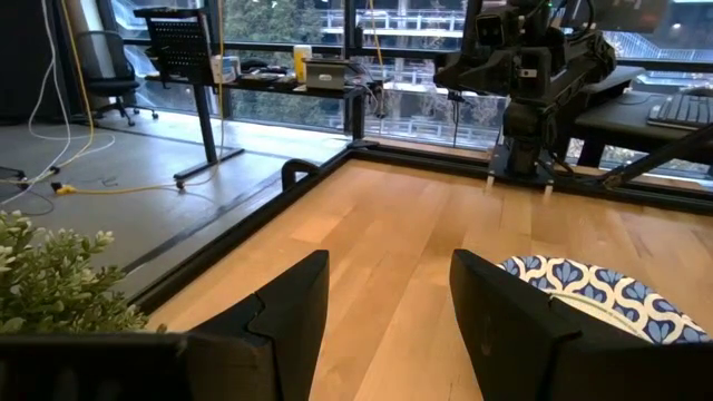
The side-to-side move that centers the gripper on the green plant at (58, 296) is 16.8cm left.
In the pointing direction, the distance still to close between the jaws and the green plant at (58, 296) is 6.2cm.
